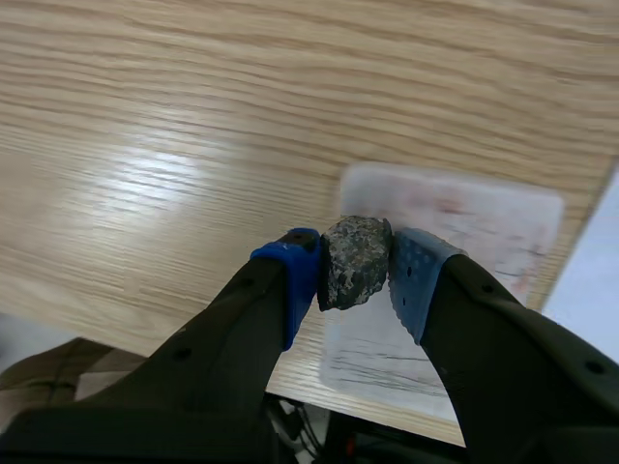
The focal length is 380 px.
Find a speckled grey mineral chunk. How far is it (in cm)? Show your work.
Position in the image: (358, 244)
Endpoints: (321, 262), (387, 266)
Apparent size = √((387 − 321)² + (266 − 262)²) = 66 px
Physical size ≈ 2.2 cm
Distance from the camera = focal length × physical size ÷ apparent size = 380 × 2.2 ÷ 66 = 12.7 cm
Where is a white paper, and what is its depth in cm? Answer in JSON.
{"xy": [583, 302], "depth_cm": 11.9}
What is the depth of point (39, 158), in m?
0.145
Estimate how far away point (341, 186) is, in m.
0.107
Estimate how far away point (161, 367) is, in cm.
7.3
